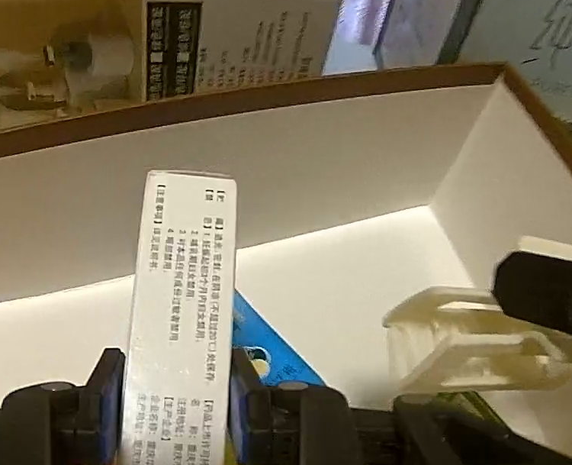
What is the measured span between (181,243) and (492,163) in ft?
0.635

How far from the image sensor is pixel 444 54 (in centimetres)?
28.4

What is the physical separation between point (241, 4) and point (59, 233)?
0.123 m

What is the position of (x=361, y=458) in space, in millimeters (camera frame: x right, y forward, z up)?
(12, 79, -33)

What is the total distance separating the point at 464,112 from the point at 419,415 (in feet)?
0.655

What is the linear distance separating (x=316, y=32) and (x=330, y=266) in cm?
11.9

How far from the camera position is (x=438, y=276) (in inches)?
12.04

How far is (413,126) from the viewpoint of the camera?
25.6 cm

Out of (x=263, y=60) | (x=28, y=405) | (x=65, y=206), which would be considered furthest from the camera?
(x=263, y=60)

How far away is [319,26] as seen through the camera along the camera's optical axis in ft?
0.799

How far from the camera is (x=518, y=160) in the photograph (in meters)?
0.255

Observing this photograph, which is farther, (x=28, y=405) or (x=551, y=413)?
(x=551, y=413)

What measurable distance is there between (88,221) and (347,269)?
0.138 m

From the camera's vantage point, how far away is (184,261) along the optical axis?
0.431 ft

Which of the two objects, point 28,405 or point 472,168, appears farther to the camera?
point 472,168

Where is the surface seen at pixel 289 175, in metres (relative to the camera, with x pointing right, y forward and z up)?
(0.002, 0.251, 0.025)

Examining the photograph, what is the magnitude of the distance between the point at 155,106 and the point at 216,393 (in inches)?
4.19

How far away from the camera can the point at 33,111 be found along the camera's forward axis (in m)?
0.256

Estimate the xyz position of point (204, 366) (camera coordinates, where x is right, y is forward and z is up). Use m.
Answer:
(-0.018, 0.124, -0.030)

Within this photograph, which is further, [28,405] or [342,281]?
[342,281]

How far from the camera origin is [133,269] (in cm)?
26.5

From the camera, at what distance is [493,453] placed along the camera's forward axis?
0.084 metres

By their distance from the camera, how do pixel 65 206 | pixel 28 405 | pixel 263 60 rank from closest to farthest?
pixel 28 405 < pixel 65 206 < pixel 263 60
